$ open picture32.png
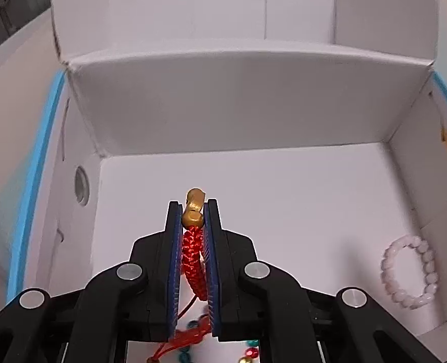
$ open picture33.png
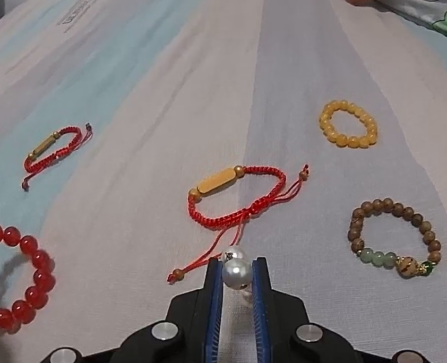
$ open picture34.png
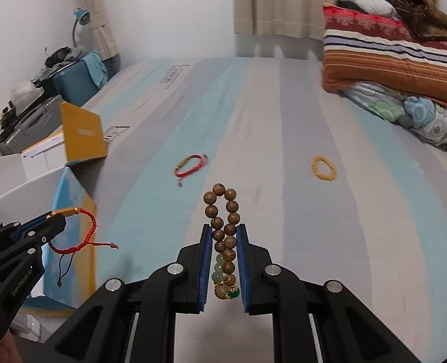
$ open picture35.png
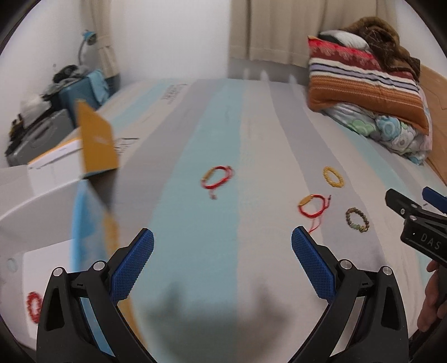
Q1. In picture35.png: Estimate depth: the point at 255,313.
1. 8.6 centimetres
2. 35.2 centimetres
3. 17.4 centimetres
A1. 3. 17.4 centimetres

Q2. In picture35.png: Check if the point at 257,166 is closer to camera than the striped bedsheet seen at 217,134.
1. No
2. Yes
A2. 2. Yes

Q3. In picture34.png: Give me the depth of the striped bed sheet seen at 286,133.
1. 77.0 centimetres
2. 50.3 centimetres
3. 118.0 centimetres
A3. 2. 50.3 centimetres

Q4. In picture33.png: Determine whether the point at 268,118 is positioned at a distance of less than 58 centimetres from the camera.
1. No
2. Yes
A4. 2. Yes

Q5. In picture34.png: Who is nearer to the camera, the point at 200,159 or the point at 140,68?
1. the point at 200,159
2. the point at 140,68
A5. 1. the point at 200,159

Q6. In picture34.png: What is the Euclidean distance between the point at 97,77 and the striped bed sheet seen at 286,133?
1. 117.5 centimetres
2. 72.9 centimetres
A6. 1. 117.5 centimetres

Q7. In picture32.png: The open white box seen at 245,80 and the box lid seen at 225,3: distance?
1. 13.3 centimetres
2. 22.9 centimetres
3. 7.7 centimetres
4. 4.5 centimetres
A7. 2. 22.9 centimetres

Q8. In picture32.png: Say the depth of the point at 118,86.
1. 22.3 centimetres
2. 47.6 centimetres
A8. 1. 22.3 centimetres

